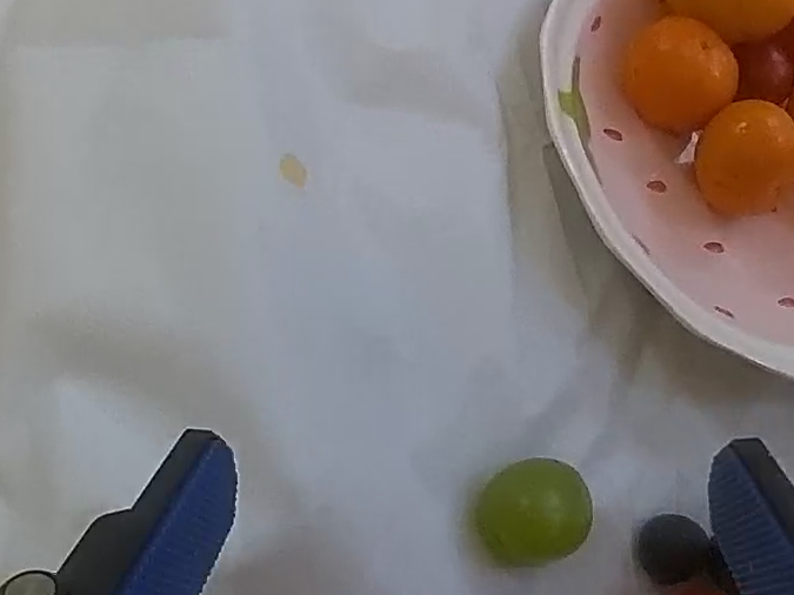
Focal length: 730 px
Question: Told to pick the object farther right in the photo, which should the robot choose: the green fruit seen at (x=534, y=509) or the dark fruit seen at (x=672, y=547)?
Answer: The dark fruit

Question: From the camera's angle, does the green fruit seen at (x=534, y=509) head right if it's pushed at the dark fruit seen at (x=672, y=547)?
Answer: Yes

